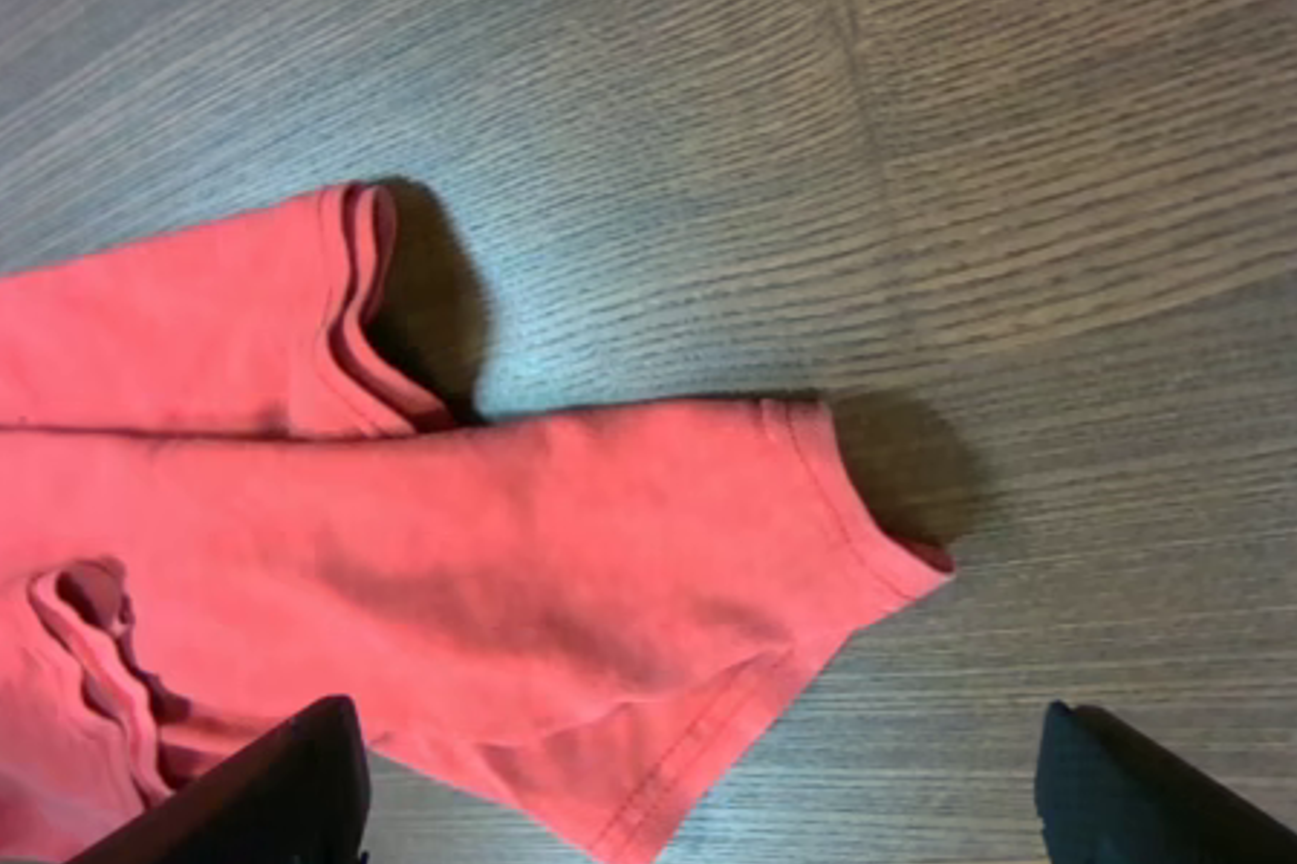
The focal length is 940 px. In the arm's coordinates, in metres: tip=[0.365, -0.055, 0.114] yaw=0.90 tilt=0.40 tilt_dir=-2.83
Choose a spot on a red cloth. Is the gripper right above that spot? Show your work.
Red cloth: pixel (168, 530)
Spot straight below the gripper: (912, 449)
Offset right in the picture ≈ -0.225 m
Offset up in the picture ≈ -0.047 m
Picture right, in the arm's axes = (cos(yaw), sin(yaw)) = (cos(0.90), sin(0.90)) = (0.622, 0.783)
Picture up, in the arm's axes = (-sin(yaw), cos(yaw)) = (-0.783, 0.622)
Move = offset right × picture right + offset up × picture up = -0.225 × (0.622, 0.783) + (-0.047) × (-0.783, 0.622) = (-0.103, -0.205) m
Target = tip + move = (0.365, -0.055) + (-0.103, -0.205) = (0.262, -0.260) m
Length of the move = √((-0.103)² + (-0.205)²) = 0.229 m
Lined up (within 0.02 m)? 0.229 ≥ 0.02, so no
